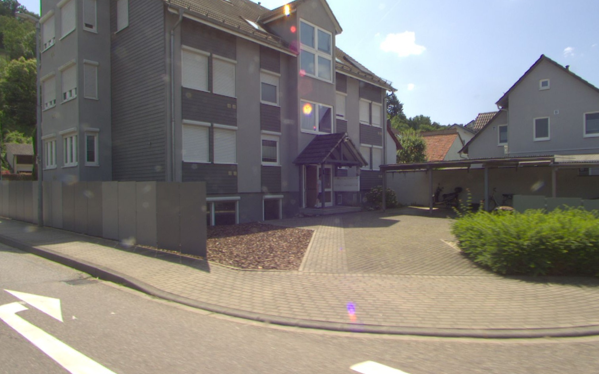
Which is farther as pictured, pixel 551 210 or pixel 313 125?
pixel 313 125

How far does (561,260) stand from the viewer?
20.9 feet

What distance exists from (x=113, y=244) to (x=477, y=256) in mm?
8136

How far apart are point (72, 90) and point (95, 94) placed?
122cm

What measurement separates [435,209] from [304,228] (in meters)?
11.6

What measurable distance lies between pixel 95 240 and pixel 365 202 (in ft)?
52.5

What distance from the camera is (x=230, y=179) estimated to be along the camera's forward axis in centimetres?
1597

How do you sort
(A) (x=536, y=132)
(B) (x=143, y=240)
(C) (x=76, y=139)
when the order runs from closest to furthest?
(B) (x=143, y=240) < (C) (x=76, y=139) < (A) (x=536, y=132)

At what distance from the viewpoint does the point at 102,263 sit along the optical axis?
751 centimetres

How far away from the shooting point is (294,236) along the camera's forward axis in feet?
35.3

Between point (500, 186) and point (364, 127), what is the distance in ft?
26.8

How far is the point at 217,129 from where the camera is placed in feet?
51.2

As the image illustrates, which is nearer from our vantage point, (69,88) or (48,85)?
(69,88)

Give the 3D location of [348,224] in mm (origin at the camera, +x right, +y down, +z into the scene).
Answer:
(1727, 1260, 13553)

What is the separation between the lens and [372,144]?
23.8 m

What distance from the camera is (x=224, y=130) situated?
1587 cm

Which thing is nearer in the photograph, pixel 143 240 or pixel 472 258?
pixel 472 258

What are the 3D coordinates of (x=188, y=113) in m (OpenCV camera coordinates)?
(-4.08, -2.61, 14.61)

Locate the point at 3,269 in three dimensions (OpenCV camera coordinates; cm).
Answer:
(-538, 145, 748)

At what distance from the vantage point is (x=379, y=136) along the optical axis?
24388mm

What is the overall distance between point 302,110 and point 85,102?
8.94m

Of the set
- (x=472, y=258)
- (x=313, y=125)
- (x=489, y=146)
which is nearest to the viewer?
(x=472, y=258)

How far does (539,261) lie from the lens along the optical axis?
6372 millimetres
